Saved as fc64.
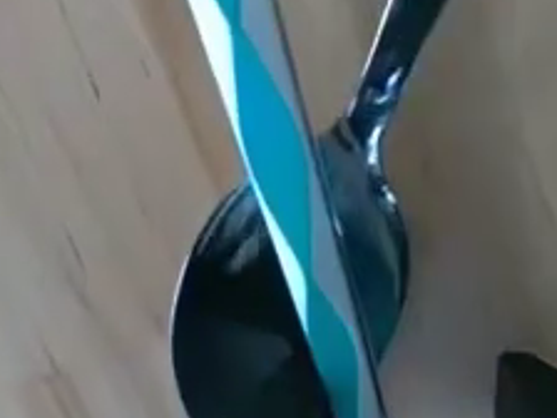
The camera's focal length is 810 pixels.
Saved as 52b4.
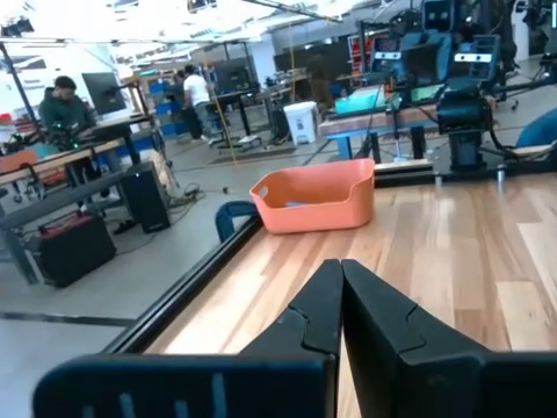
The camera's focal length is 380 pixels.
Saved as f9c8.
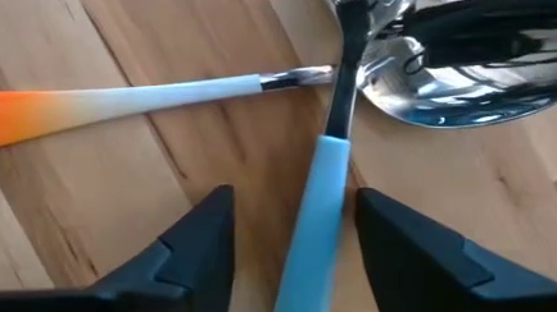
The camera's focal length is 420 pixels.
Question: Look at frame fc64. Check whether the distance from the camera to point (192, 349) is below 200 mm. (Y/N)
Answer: Y.

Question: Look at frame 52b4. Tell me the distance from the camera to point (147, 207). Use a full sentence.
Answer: Point (147, 207) lies at roughly 3648 mm from the camera.

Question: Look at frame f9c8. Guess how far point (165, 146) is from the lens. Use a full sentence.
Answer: In camera coordinates, point (165, 146) has a depth of 104 mm.

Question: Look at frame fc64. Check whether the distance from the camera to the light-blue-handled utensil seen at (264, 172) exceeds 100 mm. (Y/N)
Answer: N.

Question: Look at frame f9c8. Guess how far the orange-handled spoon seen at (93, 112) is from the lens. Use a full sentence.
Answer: The photo places the orange-handled spoon seen at (93, 112) at a depth of 101 mm.

